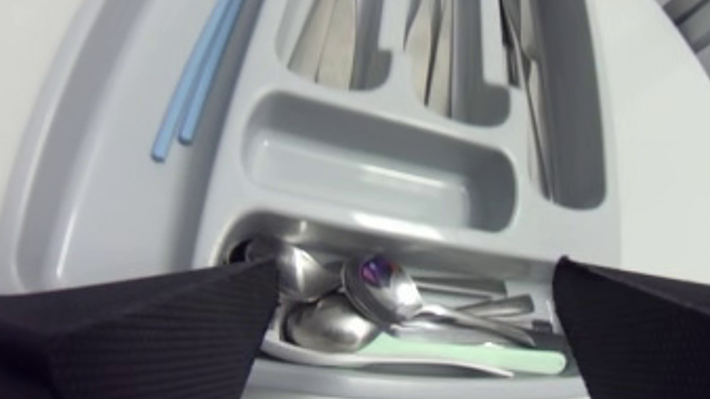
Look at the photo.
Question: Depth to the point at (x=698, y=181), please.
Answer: 33 cm.

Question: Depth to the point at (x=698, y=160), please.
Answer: 34 cm.

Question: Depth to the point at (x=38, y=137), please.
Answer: 16 cm.

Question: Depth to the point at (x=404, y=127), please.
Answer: 21 cm.

